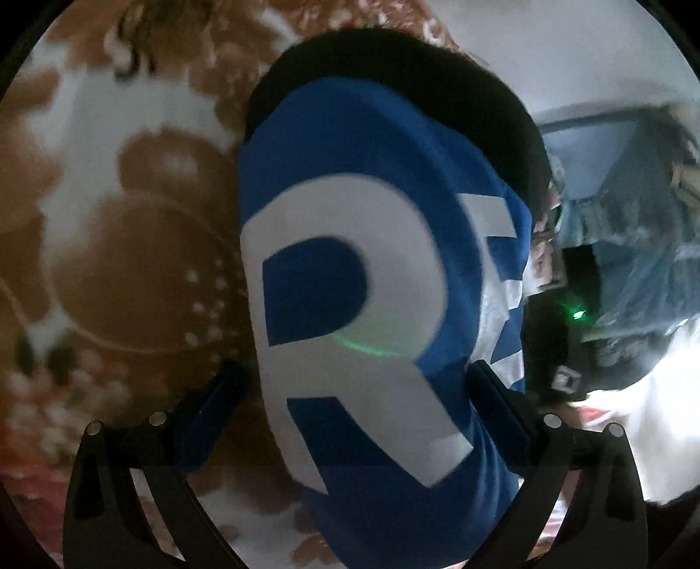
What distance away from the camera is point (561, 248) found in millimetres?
878

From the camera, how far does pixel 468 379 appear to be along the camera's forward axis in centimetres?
9.8

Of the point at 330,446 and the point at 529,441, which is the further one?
the point at 330,446

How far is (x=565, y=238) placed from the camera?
0.973m

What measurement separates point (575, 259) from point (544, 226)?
19.8cm

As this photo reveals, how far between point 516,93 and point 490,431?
97.7 cm

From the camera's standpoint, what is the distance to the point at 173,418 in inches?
2.52

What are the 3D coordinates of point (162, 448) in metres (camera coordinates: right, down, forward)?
(-0.053, 0.044, 0.051)

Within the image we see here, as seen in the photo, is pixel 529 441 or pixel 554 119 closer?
pixel 529 441

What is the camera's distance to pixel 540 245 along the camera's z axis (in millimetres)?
828

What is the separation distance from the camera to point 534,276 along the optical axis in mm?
823

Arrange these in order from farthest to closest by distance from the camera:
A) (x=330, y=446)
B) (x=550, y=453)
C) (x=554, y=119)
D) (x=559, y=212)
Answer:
1. (x=559, y=212)
2. (x=554, y=119)
3. (x=330, y=446)
4. (x=550, y=453)

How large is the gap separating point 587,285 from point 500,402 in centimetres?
111.4

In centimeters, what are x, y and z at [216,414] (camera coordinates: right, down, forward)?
(-4.9, 4.5, 8.0)

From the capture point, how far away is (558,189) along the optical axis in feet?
2.992

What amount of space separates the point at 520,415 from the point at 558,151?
4.882 feet

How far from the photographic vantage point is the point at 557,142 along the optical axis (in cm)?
82.7
